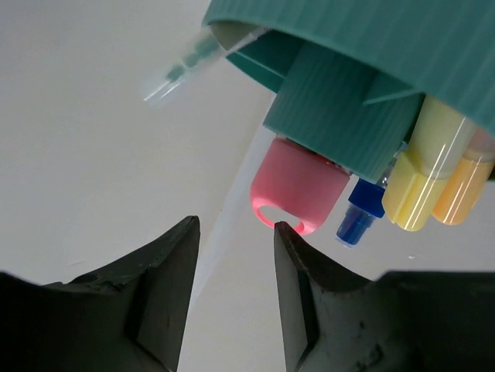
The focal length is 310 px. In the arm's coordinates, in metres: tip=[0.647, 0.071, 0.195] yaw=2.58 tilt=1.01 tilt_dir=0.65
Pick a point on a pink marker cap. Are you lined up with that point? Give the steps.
Pink marker cap: at (298, 182)
Spot straight below the gripper: (261, 177)
Gap right in the image ≈ 0.014 m
Gap up in the image ≈ 0.009 m
Image right, in the arm's axes = (cos(yaw), sin(yaw)) = (cos(2.58), sin(2.58)) = (-0.846, 0.533)
Image up, in the arm's axes = (-sin(yaw), cos(yaw)) = (-0.533, -0.846)
Move = gap right * image right + gap up * image up = 0.014 * (-0.846, 0.533) + 0.009 * (-0.533, -0.846) = (-0.017, 0.000) m
New position = tip + move = (0.647, 0.071) + (-0.017, 0.000) = (0.630, 0.071) m
Length of the move = sqrt((-0.017)^2 + 0.000^2) = 0.017 m
Lined up (within 0.02 m)? 0.017 < 0.02, so yes
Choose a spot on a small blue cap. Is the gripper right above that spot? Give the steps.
Small blue cap: at (365, 208)
Spot straight below the gripper: (261, 177)
Gap right in the image ≈ 0.063 m
Gap up in the image ≈ -0.024 m
Image right, in the arm's axes = (cos(yaw), sin(yaw)) = (cos(2.58), sin(2.58)) = (-0.846, 0.533)
Image up, in the arm's axes = (-sin(yaw), cos(yaw)) = (-0.533, -0.846)
Move = gap right * image right + gap up * image up = 0.063 * (-0.846, 0.533) + (-0.024) * (-0.533, -0.846) = (-0.041, 0.054) m
New position = tip + move = (0.647, 0.071) + (-0.041, 0.054) = (0.606, 0.125) m
Length of the move = sqrt((-0.041)^2 + 0.054^2) = 0.068 m
Lined up (within 0.02 m)? 0.068 >= 0.02, so no
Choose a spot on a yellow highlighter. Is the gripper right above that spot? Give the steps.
Yellow highlighter: at (425, 167)
Spot straight below the gripper: (261, 177)
Gap right in the image ≈ 0.056 m
Gap up in the image ≈ 0.015 m
Image right, in the arm's axes = (cos(yaw), sin(yaw)) = (cos(2.58), sin(2.58)) = (-0.846, 0.533)
Image up, in the arm's axes = (-sin(yaw), cos(yaw)) = (-0.533, -0.846)
Move = gap right * image right + gap up * image up = 0.056 * (-0.846, 0.533) + 0.015 * (-0.533, -0.846) = (-0.055, 0.017) m
New position = tip + move = (0.647, 0.071) + (-0.055, 0.017) = (0.592, 0.088) m
Length of the move = sqrt((-0.055)^2 + 0.017^2) = 0.058 m
Lined up (within 0.02 m)? 0.058 >= 0.02, so no
